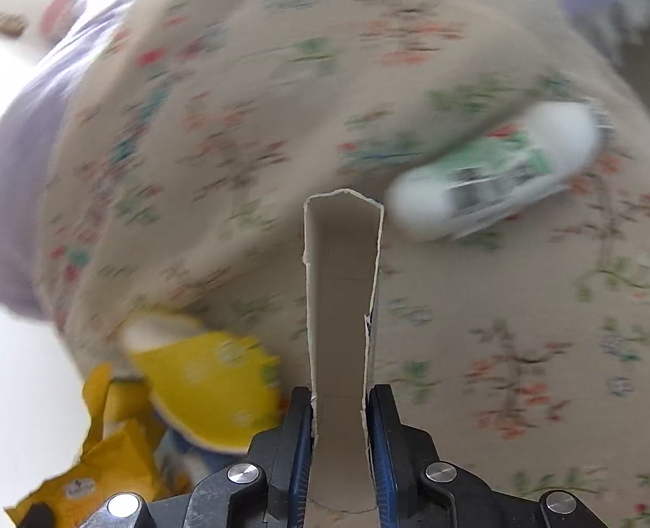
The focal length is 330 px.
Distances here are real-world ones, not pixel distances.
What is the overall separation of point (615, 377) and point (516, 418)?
0.050m

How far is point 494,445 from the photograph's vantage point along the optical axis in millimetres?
122

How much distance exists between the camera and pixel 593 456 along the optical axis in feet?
0.298

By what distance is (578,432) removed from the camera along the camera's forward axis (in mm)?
99

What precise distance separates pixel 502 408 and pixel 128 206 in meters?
0.215

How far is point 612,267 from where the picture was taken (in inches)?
4.20

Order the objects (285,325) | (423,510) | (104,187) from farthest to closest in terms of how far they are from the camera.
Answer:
1. (285,325)
2. (104,187)
3. (423,510)

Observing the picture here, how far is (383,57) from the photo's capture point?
131 millimetres

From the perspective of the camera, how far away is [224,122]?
14.4 centimetres

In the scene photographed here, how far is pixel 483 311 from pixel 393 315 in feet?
0.158

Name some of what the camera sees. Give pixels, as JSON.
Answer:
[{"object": "box", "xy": [343, 296]}]

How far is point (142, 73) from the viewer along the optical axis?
134 mm

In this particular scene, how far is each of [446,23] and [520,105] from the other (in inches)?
2.03

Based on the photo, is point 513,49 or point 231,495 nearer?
point 231,495

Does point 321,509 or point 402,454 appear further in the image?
point 321,509

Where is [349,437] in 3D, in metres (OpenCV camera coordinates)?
(0.007, 0.053, 0.092)

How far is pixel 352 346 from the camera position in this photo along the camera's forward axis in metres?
0.092

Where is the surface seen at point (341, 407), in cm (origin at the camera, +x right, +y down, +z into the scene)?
(0.5, 4.2, 9.2)
